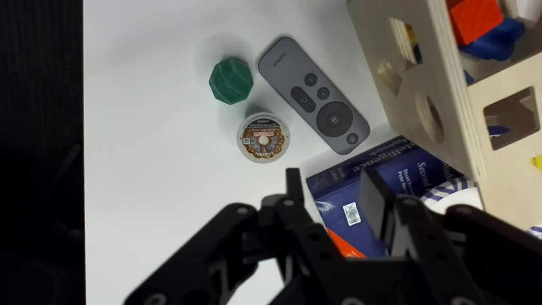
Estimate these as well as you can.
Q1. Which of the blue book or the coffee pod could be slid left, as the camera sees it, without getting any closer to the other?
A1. the coffee pod

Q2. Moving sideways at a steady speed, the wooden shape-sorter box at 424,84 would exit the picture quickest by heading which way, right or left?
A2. right

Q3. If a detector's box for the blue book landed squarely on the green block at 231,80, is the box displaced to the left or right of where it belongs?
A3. left

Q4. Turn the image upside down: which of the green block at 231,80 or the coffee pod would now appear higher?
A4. the coffee pod

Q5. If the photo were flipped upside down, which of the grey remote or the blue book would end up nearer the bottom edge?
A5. the grey remote

